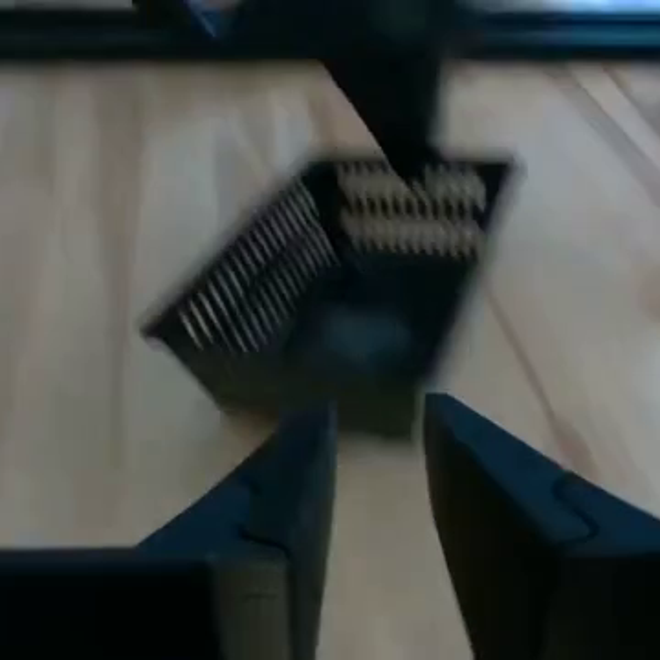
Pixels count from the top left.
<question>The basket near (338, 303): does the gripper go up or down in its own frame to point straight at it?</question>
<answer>down</answer>
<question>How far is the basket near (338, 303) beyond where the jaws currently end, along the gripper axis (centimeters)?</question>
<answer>19.6 cm</answer>
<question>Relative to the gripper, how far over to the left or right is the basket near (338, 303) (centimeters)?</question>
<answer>1.0 cm left</answer>
